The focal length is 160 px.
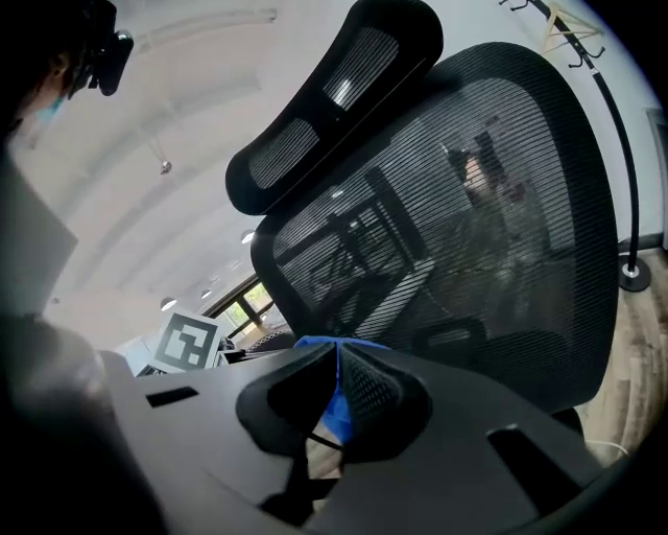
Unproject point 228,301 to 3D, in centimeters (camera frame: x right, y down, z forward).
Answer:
(-72.3, 22.9, 89.8)

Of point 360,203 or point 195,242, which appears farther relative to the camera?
point 195,242

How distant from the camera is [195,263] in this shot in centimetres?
425.2

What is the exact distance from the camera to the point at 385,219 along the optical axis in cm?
17.6

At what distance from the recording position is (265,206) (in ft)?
0.754

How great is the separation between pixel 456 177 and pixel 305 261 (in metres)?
0.229

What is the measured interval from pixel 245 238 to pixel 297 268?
452.6 centimetres

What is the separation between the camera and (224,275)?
5.620m

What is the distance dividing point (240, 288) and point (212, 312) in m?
0.252

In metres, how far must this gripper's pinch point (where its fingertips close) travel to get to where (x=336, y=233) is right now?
0.144

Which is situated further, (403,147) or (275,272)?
(275,272)

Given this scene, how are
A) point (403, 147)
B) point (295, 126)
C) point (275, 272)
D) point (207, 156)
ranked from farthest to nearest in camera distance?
point (207, 156)
point (275, 272)
point (295, 126)
point (403, 147)

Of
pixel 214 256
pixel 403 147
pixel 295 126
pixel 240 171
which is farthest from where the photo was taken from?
pixel 214 256

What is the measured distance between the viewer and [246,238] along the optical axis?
13.043ft

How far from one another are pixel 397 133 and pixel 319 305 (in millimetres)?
262

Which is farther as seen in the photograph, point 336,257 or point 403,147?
point 336,257

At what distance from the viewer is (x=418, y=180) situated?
0.472 feet

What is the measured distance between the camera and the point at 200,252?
413.2 cm

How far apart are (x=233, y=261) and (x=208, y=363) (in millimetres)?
7299

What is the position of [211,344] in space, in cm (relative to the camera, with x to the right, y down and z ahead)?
(-12.8, 7.8, 12.4)

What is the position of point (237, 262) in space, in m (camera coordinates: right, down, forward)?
(-4.252, -0.149, 5.971)

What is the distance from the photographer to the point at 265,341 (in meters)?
0.335

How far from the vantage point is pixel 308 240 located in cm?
23.8

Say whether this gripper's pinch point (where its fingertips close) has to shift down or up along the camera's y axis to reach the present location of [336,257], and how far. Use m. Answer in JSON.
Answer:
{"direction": "up", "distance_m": 0.066}

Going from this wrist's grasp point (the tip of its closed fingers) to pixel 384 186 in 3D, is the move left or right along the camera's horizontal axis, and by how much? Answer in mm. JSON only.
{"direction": "right", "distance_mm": 58}

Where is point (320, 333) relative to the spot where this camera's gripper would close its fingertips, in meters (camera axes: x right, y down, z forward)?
(-0.026, 0.068, 0.165)

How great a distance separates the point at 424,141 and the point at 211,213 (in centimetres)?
497.5
